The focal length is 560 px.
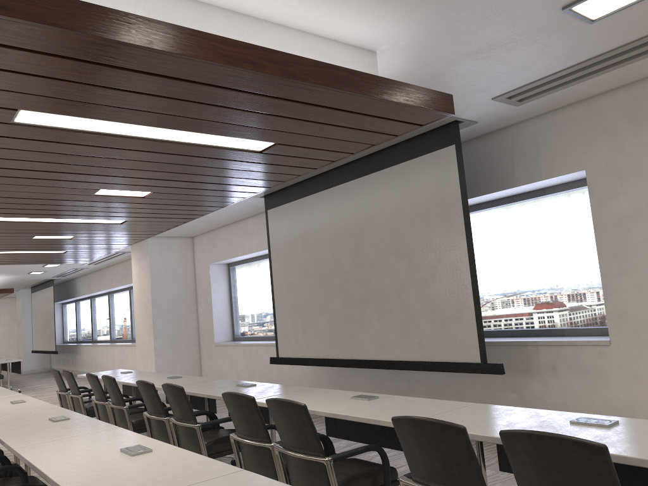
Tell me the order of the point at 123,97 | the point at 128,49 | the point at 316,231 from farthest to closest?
the point at 316,231
the point at 123,97
the point at 128,49

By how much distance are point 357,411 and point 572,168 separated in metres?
2.97

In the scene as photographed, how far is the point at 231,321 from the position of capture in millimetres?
10248

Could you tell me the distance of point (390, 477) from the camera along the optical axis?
3.02 metres

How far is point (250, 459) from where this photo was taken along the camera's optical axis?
3.42 metres

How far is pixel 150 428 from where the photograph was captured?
4763mm

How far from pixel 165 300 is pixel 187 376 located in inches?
174

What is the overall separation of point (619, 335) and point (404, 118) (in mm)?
2675

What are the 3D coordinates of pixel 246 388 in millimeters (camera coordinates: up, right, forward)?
(-1207, -645, 4671)

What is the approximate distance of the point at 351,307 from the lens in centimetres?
611

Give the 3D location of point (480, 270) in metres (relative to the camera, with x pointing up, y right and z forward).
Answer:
(-0.29, 1.69, 6.05)

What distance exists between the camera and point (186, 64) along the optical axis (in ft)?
7.80

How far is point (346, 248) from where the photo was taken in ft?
20.3

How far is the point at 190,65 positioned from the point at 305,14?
86 cm

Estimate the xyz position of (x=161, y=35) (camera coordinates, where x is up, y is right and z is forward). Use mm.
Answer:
(830, -647, 2238)

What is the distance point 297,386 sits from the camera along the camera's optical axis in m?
4.47

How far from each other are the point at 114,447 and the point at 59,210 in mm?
2888

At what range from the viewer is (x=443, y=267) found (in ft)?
16.8

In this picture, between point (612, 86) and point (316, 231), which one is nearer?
point (612, 86)

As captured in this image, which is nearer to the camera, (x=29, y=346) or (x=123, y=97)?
(x=123, y=97)

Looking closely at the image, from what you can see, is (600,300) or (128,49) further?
(600,300)

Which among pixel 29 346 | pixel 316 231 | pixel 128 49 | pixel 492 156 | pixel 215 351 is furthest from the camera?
pixel 29 346

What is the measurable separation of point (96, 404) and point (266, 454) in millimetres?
3415
